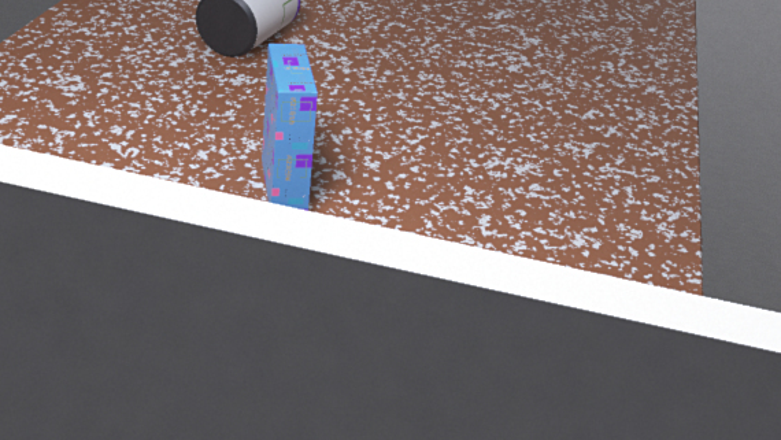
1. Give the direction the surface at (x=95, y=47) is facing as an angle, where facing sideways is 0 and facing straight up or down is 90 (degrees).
90
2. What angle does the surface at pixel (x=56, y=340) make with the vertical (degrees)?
0
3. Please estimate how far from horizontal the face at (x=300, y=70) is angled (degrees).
0
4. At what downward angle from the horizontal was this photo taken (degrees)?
33
